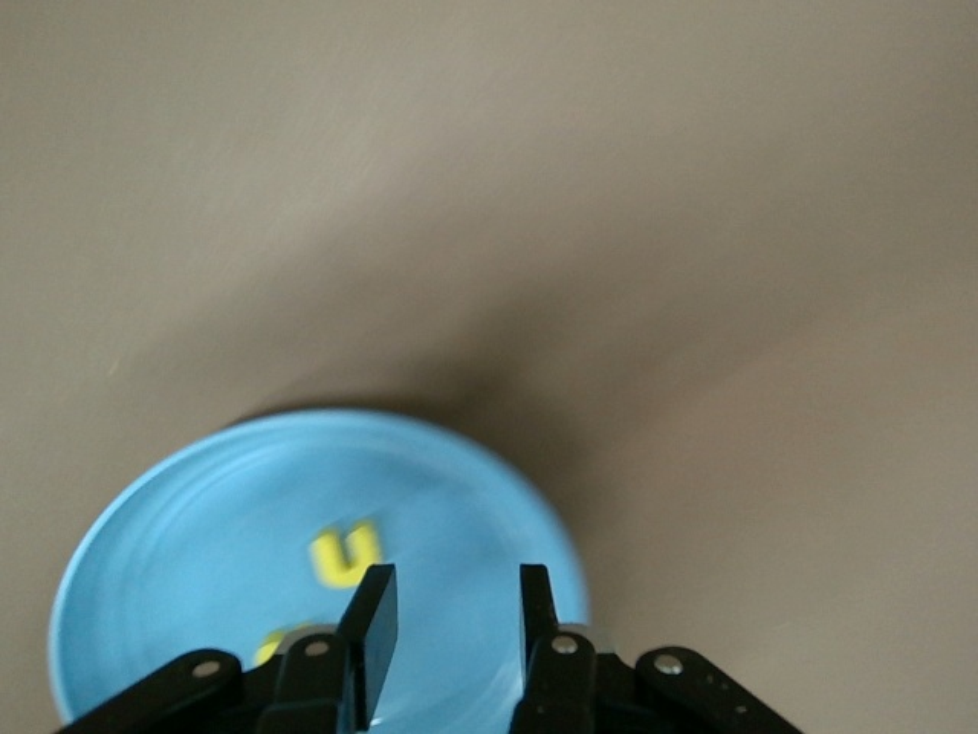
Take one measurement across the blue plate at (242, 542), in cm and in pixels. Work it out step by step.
Actual size: about 18.3 cm
Edges: (73, 558), (582, 581)
Apparent size = sqrt((582 - 73)^2 + (581 - 558)^2) = 510 px
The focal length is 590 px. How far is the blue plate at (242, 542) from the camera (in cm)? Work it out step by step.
Depth = focal length * actual size / apparent size = 590 * 18.3 / 510 = 21.2 cm
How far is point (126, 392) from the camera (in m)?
0.212
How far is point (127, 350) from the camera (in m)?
0.209
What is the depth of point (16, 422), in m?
0.209
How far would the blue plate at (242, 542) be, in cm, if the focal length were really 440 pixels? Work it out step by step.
Depth = focal length * actual size / apparent size = 440 * 18.3 / 510 = 15.8 cm
